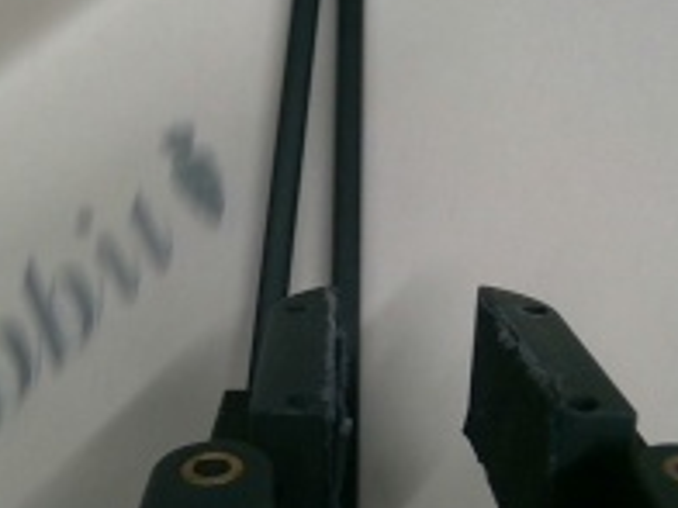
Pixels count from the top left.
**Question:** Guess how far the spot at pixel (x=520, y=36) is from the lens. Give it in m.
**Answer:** 0.165 metres

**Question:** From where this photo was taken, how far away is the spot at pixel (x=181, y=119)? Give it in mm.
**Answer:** 148 millimetres

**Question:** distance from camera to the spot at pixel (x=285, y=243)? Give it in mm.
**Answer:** 138 millimetres

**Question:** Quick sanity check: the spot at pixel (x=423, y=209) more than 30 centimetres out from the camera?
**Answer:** no

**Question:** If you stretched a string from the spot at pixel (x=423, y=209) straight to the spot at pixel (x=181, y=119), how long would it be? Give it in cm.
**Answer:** 5.0 centimetres

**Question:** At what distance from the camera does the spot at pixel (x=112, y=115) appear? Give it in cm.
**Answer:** 14.7 centimetres

